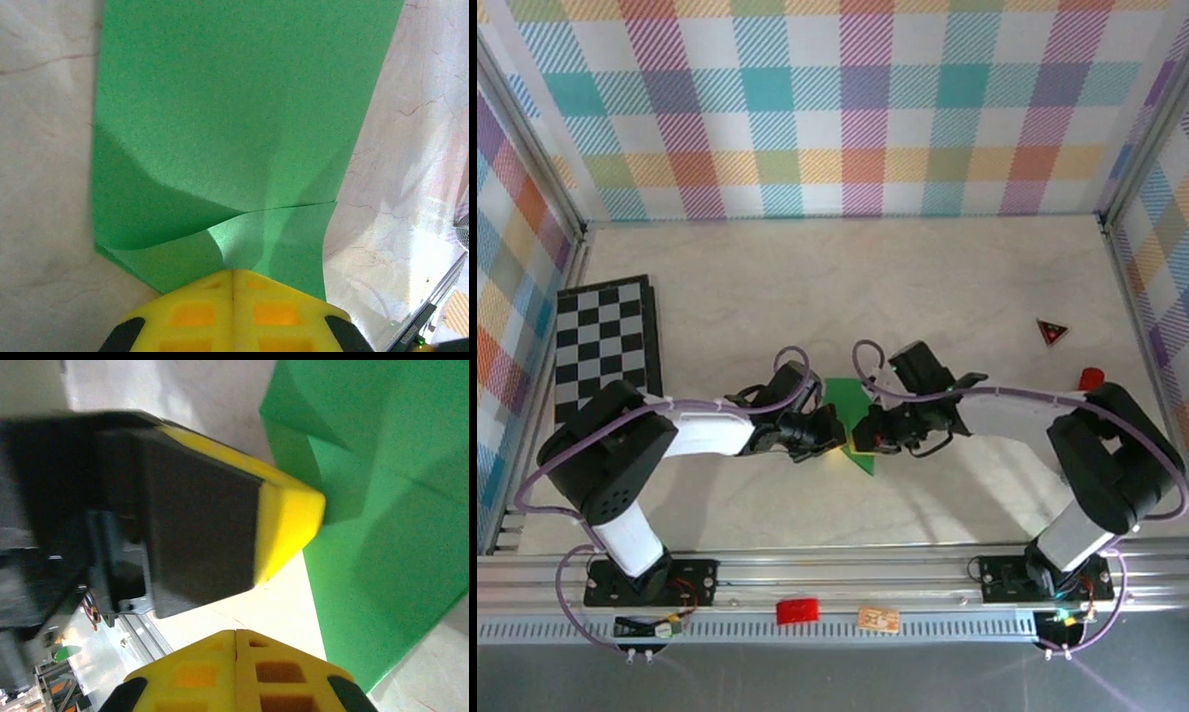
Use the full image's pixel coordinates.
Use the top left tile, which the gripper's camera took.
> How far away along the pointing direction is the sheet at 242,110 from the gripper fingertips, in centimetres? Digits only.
0.9
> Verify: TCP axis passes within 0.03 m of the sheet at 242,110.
no
